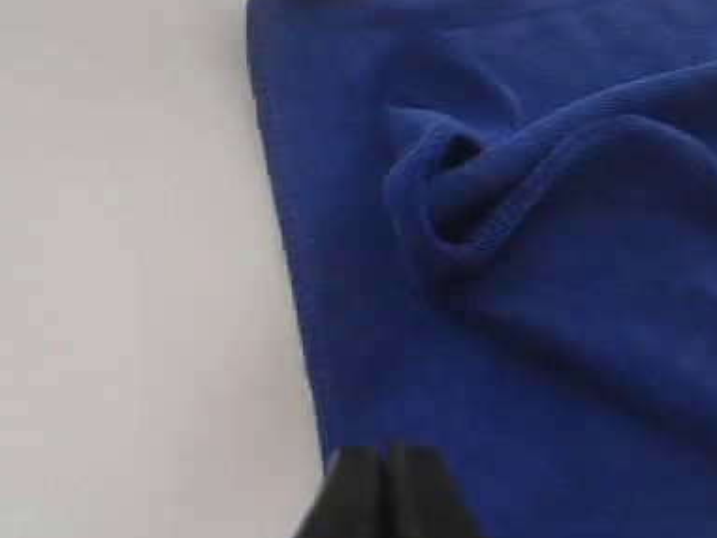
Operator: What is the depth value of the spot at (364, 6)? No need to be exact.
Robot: 37 cm
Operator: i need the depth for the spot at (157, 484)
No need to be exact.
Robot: 26 cm
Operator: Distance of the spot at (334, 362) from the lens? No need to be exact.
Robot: 29 cm
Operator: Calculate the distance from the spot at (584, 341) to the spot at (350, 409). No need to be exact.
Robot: 8 cm
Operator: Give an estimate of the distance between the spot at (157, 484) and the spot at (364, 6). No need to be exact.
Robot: 21 cm
